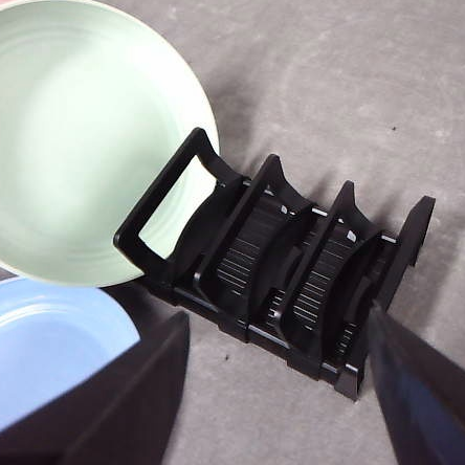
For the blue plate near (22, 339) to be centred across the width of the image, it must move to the right.
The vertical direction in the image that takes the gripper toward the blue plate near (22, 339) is down.
